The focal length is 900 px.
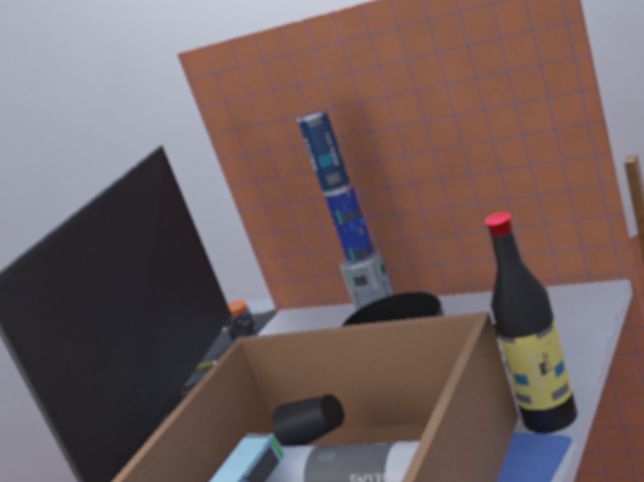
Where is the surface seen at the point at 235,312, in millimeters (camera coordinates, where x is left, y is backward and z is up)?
(206, -2139, -172)

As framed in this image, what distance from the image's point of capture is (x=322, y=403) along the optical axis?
3.830 feet

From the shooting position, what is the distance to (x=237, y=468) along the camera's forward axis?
3.609 feet

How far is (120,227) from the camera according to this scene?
1.352 meters

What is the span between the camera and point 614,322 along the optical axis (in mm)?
1374

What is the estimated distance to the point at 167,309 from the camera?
1.426 metres

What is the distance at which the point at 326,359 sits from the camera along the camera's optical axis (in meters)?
1.297

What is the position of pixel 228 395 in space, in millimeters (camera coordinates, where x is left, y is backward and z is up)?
(135, -1296, -224)

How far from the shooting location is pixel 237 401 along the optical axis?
131.1 cm

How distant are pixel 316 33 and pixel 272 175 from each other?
0.974ft

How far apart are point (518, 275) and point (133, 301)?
0.576m

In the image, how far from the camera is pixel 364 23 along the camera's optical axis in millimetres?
1493

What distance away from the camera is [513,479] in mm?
1103

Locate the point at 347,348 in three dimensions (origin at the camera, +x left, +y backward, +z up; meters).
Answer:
(-0.036, -1.273, -0.154)
